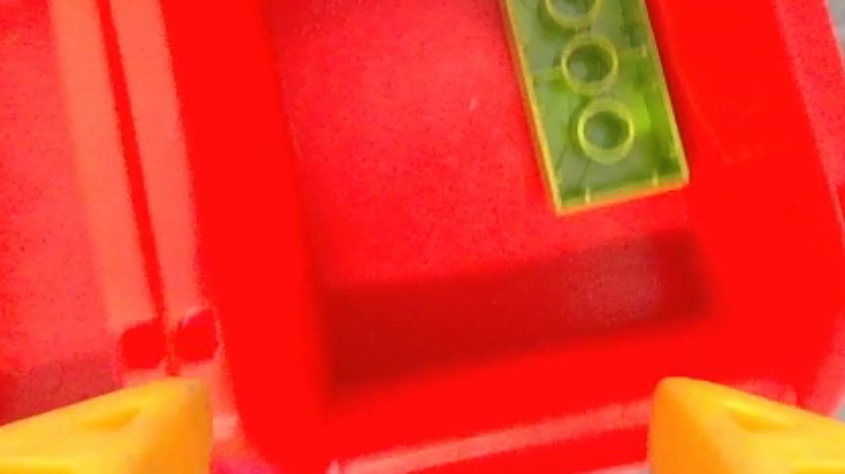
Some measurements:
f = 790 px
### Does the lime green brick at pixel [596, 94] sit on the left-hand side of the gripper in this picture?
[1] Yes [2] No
2

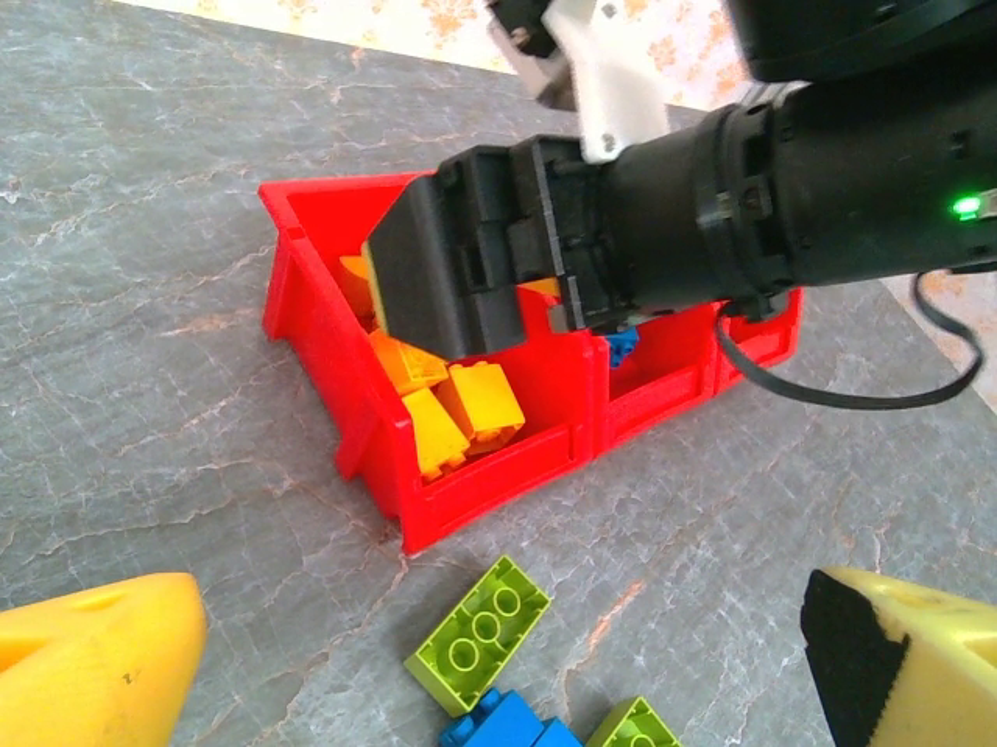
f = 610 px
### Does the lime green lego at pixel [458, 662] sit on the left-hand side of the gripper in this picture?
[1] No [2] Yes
2

